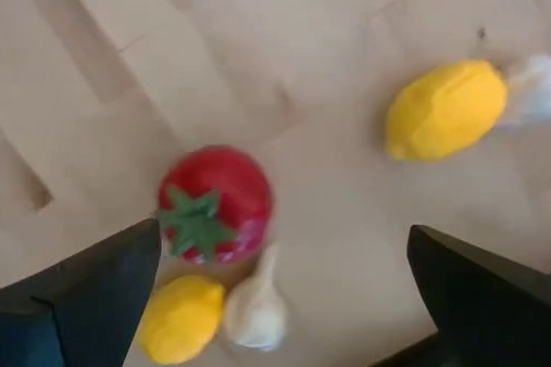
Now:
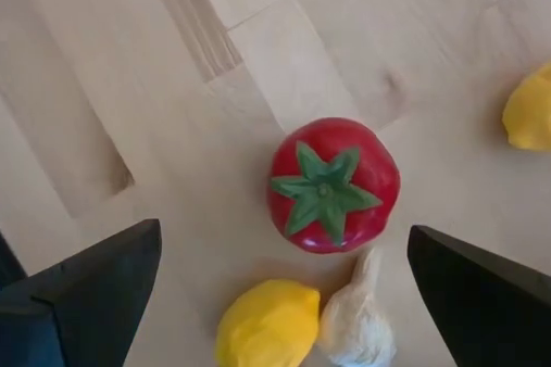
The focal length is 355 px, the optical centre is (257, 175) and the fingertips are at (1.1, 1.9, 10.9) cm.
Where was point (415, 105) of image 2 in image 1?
[306, 114]
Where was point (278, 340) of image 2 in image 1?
[180, 331]
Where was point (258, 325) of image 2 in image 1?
[163, 321]
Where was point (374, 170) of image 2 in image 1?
[240, 201]
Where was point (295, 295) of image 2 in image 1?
[195, 294]
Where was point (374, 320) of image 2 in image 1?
[264, 309]
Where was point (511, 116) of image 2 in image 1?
[389, 129]
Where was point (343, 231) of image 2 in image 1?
[216, 254]
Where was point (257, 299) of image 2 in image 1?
[163, 298]
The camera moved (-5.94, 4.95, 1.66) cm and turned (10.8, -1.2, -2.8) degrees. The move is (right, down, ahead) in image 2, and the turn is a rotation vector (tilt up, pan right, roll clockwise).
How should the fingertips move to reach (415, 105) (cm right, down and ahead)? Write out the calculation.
Same point in image 1: (306, 114)
Lens distortion: small
Corrected for the turn = (306, 114) rotated by (-10.8, 1.2, 2.8) degrees = (314, 184)
Shift in x = 314 - 415 = -101 px
Pixels from centre = 314 - 257 = 57 px
Depth = (focal length * move right - pixels from centre * move ahead) / shift = (355 * (-5.94) - 57 * 1.66) / (-101) = (-2108.7 - 94.62) / (-101) = -2203.32 / (-101) = 21.8 cm
Right of the camera = (x - centre x) * depth / focal length = (415 - 257) * 21.8 / 355 = 9.7 cm
Down from the camera = (y - centre y) * depth / focal length = (105 - 175) * 21.8 / 355 = -4.3 cm
Offset = (right, down, depth) - fingertips = (9.7, -4.3, 21.8) - (1.1, 1.9, 10.9) = (8.6, -6.2, 10.9) cm
Would the fingertips close on that exact spot? no
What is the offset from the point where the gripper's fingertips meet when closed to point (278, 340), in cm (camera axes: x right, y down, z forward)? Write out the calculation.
Same point in image 1: (180, 331)
Lens distortion: small
Corrected for the turn = (180, 331) rotated by (-10.8, 1.2, 2.8) degrees = (170, 414)
Shift in x = 170 - 278 = -108 px
Pixels from centre = 170 - 257 = -87 px
Depth = (focal length * move right - pixels from centre * move ahead) / shift = (355 * (-5.94) - (-87) * 1.66) / (-108) = (-2108.7 - (-144.42)) / (-108) = -1964.28 / (-108) = 18.2 cm
Right of the camera = (x - centre x) * depth / focal length = (278 - 257) * 18.2 / 355 = 1.1 cm
Down from the camera = (y - centre y) * depth / focal length = (340 - 175) * 18.2 / 355 = 8.5 cm
Offset = (right, down, depth) - fingertips = (1.1, 8.5, 18.2) - (1.1, 1.9, 10.9) = (0.0, 6.6, 7.3) cm
Would the fingertips close on that exact spot? no
